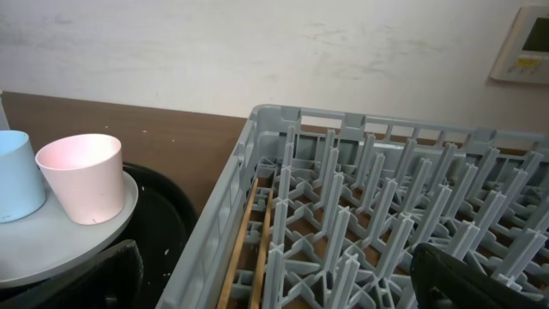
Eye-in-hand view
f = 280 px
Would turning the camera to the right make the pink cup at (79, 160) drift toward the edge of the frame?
Yes
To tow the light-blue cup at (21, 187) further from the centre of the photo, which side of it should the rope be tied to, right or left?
Left
